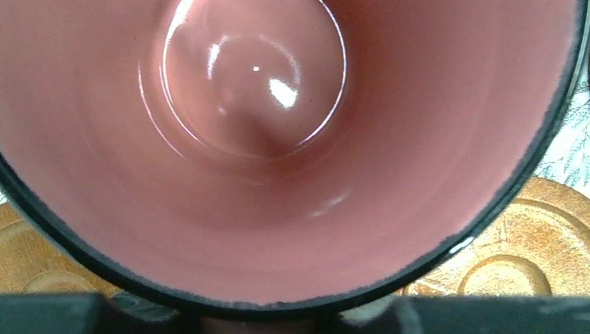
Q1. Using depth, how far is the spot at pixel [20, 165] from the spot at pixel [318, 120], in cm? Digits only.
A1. 9.5

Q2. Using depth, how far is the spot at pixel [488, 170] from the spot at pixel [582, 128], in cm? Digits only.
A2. 15.6

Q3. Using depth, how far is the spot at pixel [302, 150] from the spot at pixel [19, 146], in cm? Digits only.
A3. 8.5

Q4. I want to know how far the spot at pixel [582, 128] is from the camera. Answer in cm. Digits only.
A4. 19.0

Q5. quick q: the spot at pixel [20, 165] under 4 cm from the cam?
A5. No

